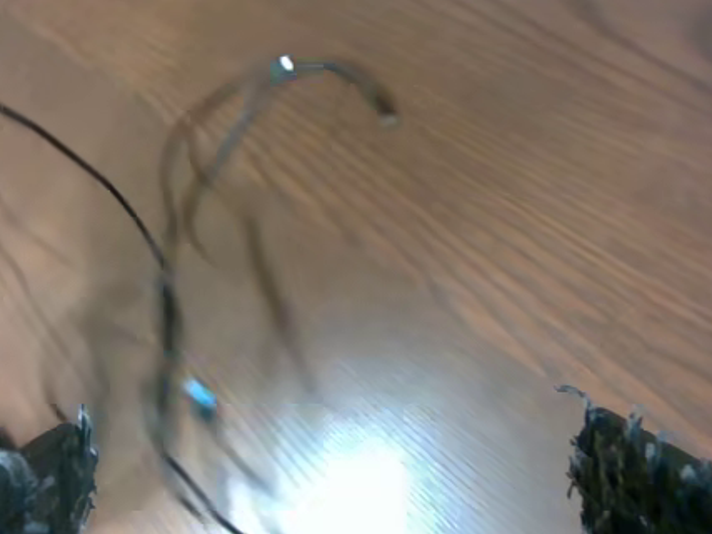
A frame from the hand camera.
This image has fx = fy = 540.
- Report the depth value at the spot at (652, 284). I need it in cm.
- about 35.0cm
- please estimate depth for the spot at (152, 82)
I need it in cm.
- about 55.1cm
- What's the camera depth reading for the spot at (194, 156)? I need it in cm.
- about 51.2cm
